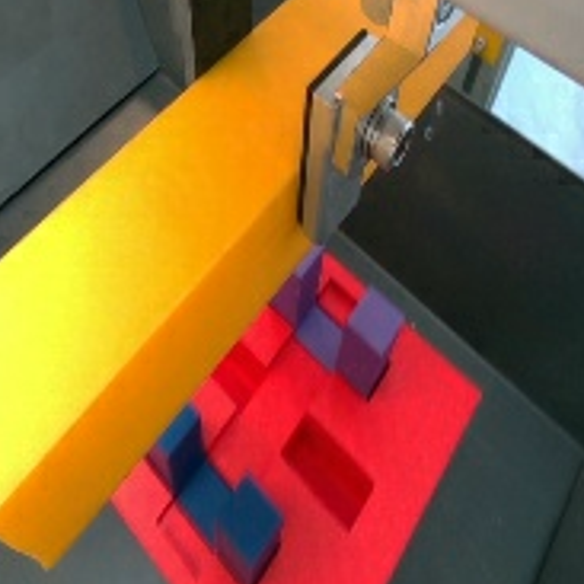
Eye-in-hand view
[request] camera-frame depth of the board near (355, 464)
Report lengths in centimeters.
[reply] 37.1
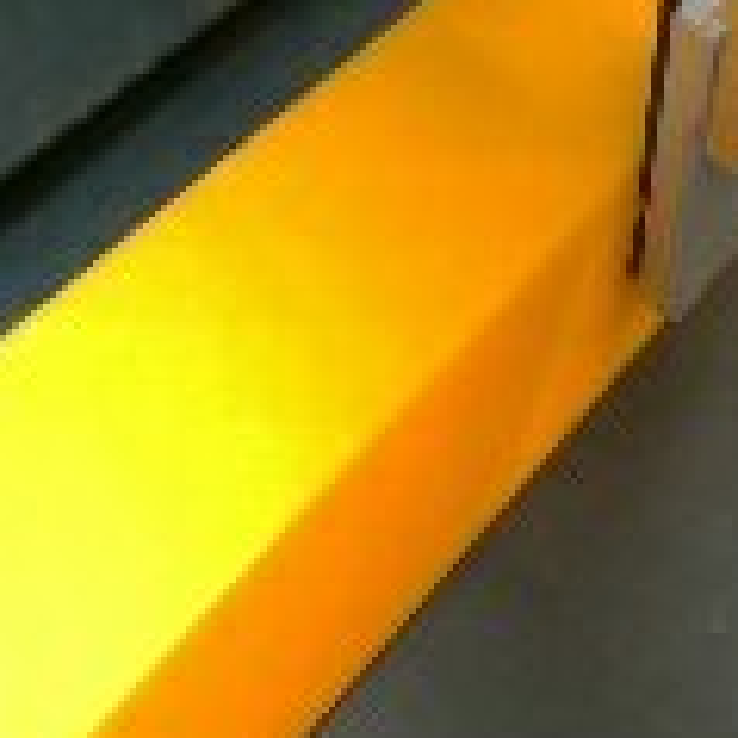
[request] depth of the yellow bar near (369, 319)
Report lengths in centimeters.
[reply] 11.2
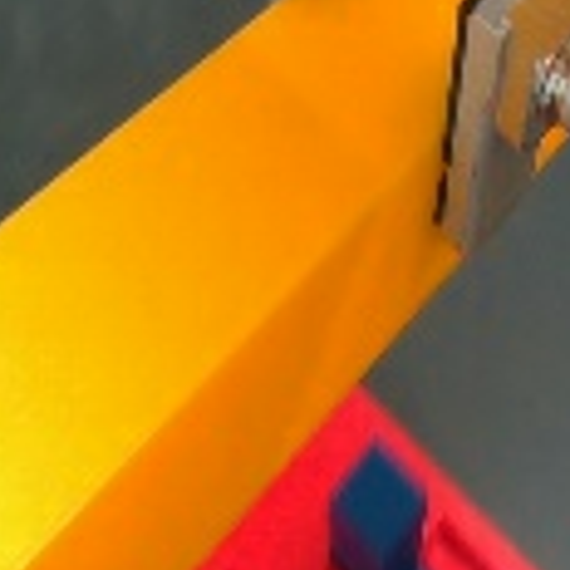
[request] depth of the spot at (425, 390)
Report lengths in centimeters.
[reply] 46.5
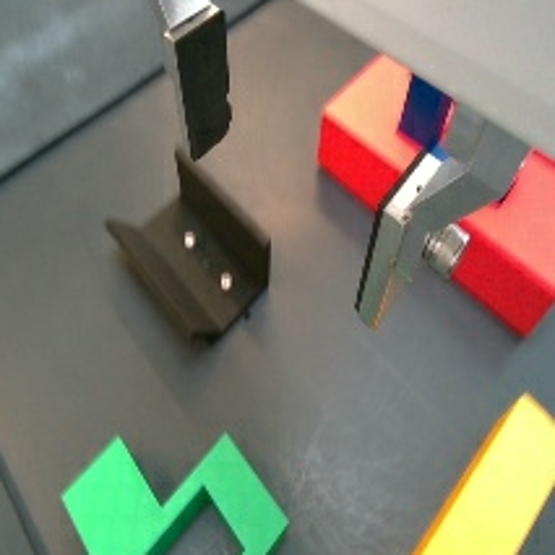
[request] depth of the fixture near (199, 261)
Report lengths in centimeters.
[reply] 36.9
